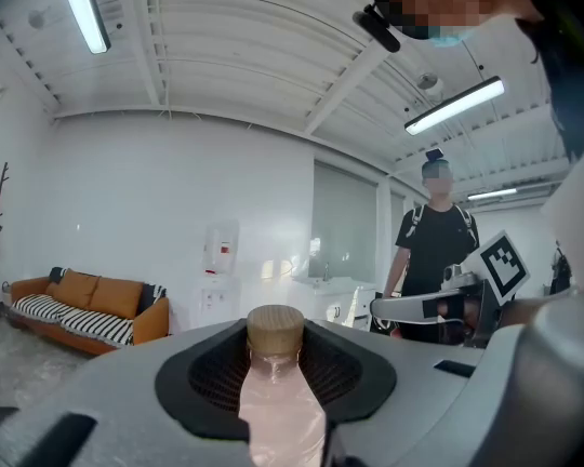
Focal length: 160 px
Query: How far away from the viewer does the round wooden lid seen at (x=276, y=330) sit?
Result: 0.3 ft, roughly.
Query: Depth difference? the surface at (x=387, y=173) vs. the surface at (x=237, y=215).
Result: 4.0 ft more distance.
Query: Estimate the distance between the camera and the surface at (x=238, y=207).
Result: 5.9 ft from the camera.
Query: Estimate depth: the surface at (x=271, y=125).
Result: About 6.2 ft.
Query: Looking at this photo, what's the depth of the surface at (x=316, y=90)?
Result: Close to 4.9 ft.
